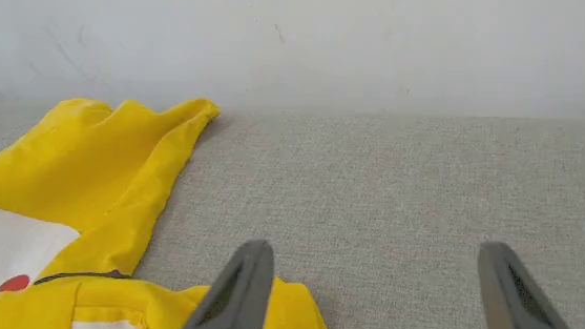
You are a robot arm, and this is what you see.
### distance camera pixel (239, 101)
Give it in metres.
0.601 m

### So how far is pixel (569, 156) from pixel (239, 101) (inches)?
15.1 in

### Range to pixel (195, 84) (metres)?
0.603 m

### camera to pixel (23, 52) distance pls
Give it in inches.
25.9 in

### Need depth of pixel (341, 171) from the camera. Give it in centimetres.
32.8 cm

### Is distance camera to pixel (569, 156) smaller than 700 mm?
Yes

